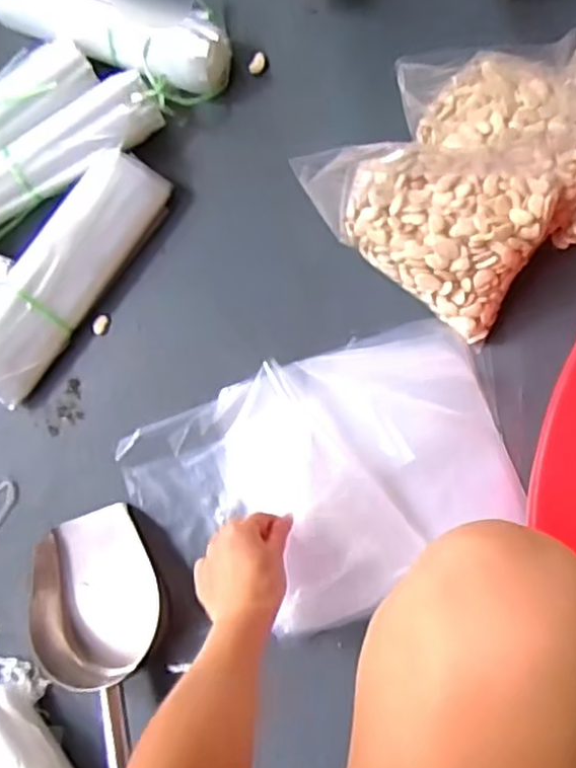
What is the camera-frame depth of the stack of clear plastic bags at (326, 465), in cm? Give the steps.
Opposite edges: (148, 517), (468, 347)
True size across the line of sight ≈ 34.6 cm
Size in the image = √((468 - 148)² + (517 - 347)²) = 362 px
Focal length ≈ 690 px
Depth = focal length · true size / size in the image = 690 · 34.6 / 362 = 66.0 cm
